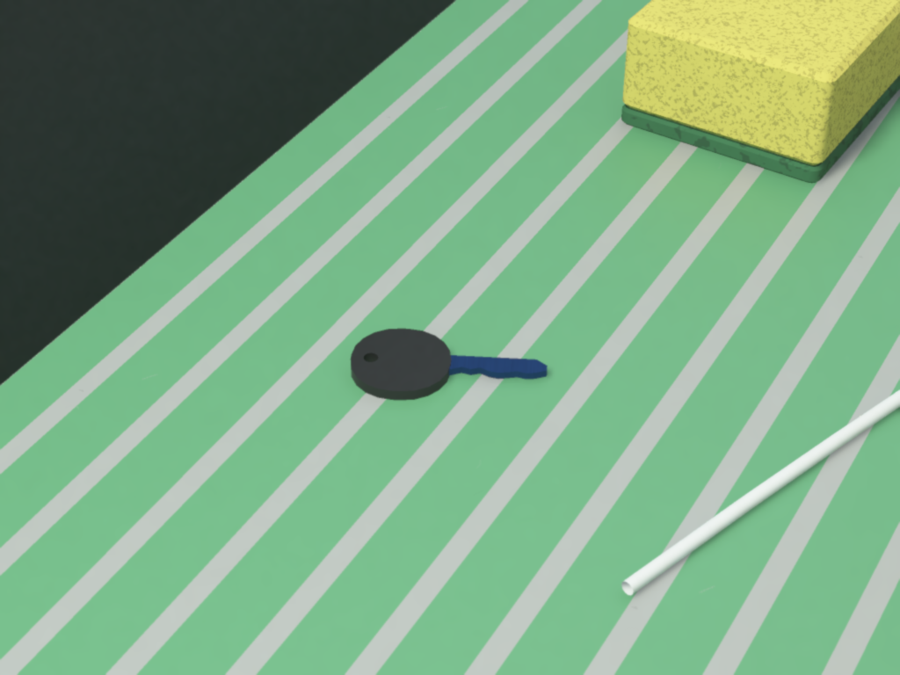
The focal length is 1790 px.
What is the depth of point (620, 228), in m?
0.541
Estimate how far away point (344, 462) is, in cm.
45.8
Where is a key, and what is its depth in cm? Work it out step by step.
Location: (424, 365)
Endpoints: (351, 364), (544, 364)
Size in the image = 544 − 351 = 193 px
True size ≈ 5.2 cm
Depth = focal length × true size / size in the image = 1790 × 5.2 / 193 = 48.2 cm
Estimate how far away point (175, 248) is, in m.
0.532
